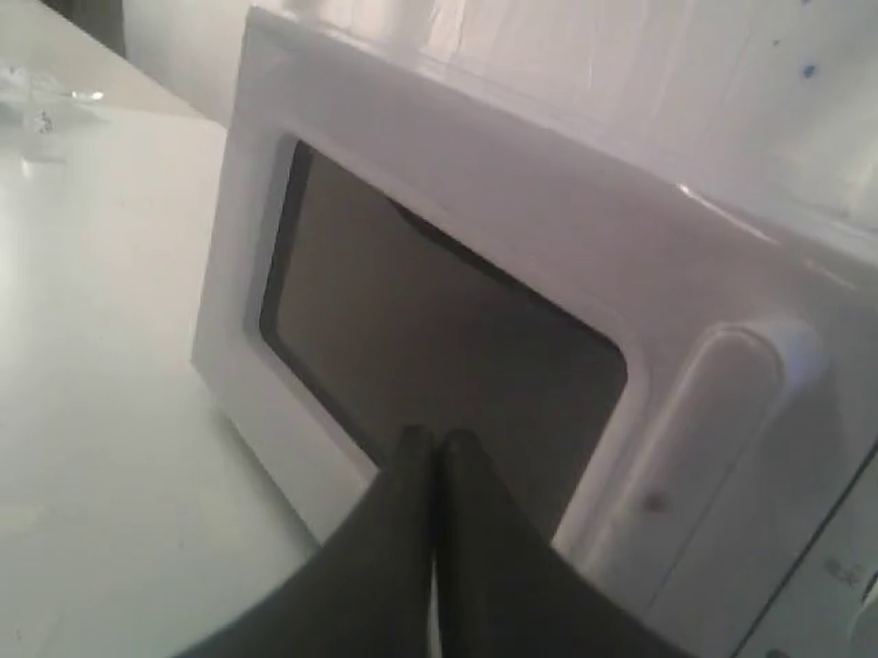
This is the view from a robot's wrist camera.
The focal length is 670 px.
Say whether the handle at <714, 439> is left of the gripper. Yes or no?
no
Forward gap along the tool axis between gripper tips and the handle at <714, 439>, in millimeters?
approximately 38 mm
